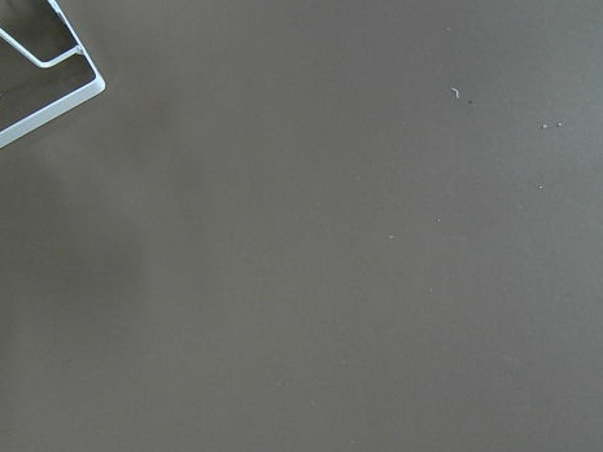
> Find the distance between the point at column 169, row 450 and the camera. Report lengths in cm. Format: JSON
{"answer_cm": 34.2}
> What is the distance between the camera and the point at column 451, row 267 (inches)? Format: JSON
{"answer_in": 14.3}
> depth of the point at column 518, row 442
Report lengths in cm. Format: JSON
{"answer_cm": 34.3}
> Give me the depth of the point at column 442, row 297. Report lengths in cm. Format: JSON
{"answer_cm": 35.9}
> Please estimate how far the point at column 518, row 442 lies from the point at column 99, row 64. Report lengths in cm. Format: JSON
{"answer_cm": 34.3}
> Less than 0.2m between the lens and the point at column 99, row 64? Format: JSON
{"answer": false}
